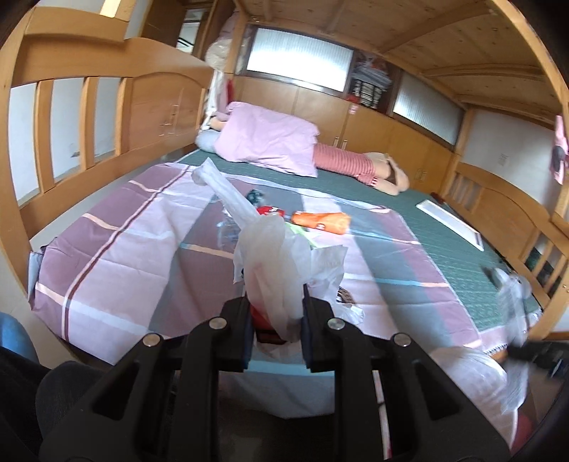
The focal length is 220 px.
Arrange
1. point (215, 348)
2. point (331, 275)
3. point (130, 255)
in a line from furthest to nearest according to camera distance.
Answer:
point (130, 255) > point (331, 275) > point (215, 348)

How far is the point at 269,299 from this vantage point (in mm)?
90

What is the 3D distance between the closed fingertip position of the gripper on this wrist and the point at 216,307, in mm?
204

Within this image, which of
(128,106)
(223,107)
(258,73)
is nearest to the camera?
(128,106)

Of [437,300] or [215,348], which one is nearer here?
[215,348]

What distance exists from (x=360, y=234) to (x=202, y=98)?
1.00 meters

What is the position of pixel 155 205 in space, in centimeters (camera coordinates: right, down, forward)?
(-29.8, -5.8, 48.3)

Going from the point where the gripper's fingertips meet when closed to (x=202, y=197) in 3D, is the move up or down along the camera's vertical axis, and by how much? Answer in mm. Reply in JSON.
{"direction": "up", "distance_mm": 123}

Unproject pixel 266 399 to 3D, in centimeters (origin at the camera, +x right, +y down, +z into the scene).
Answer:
(-1.1, 21.1, 20.8)

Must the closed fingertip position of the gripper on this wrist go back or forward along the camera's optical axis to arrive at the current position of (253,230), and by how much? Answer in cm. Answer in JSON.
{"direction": "back", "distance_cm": 2.3}

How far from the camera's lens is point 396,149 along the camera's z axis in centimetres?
142.5

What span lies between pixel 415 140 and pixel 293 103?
1.00 meters

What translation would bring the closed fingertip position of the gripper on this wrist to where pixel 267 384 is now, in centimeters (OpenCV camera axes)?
(-1.0, 15.8, 9.0)

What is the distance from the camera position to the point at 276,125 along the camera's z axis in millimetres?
1034

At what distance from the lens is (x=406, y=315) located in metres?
0.35

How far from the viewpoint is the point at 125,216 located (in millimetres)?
412

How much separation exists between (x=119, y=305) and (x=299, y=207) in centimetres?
54.8

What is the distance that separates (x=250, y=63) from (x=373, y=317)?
5.491ft

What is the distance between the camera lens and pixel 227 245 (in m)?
0.43

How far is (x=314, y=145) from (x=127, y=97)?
947mm

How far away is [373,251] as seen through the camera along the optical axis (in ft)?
1.75

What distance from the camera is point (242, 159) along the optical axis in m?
0.93

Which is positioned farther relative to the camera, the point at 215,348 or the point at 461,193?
the point at 461,193

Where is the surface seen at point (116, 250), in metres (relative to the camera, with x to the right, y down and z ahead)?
(-0.294, 0.040, 0.325)

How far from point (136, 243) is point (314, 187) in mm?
704

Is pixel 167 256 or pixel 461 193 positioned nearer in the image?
pixel 167 256

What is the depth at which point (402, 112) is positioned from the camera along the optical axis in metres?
1.31
